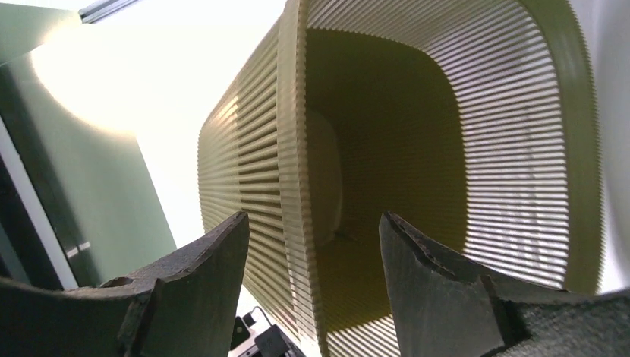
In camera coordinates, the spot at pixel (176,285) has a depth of 7.1cm.
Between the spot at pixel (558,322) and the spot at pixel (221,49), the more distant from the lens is the spot at pixel (221,49).
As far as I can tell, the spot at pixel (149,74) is 84.3cm from the camera.
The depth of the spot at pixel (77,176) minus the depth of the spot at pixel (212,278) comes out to 132.7cm.
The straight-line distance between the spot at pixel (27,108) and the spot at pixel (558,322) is 186.4cm.
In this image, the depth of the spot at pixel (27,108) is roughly 138.7cm.
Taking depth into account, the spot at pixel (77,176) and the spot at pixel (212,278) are 166.6cm apart.
